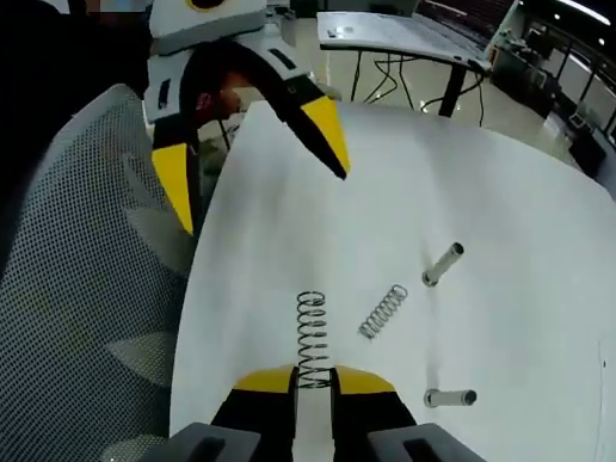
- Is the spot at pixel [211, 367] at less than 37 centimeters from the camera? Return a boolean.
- True
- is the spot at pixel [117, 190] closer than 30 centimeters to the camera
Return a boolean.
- True
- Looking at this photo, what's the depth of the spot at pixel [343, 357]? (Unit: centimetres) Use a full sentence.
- The z-distance from the camera to the spot at pixel [343, 357] is 18.4 centimeters.
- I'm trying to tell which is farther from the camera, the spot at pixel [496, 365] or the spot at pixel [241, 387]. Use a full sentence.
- In this photo, of the spot at pixel [496, 365] and the spot at pixel [241, 387], the more distant one is the spot at pixel [496, 365].
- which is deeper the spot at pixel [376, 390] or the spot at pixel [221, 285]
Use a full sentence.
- For the spot at pixel [376, 390] versus the spot at pixel [221, 285], the deeper object is the spot at pixel [221, 285].
